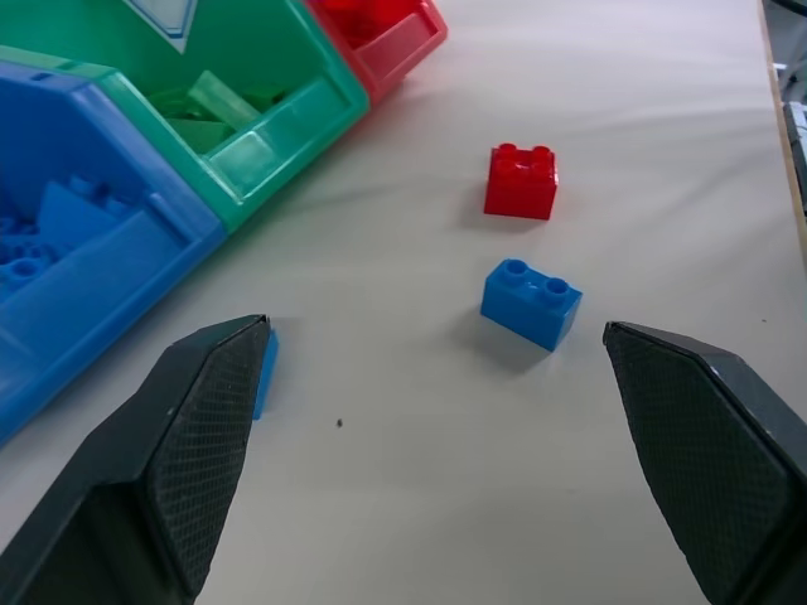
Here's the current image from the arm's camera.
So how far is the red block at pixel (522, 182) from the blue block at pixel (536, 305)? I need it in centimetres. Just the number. 7.9
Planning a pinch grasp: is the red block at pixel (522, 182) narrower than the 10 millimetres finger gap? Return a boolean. false
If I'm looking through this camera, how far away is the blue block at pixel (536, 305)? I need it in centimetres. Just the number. 18.3
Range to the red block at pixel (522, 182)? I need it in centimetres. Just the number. 23.5
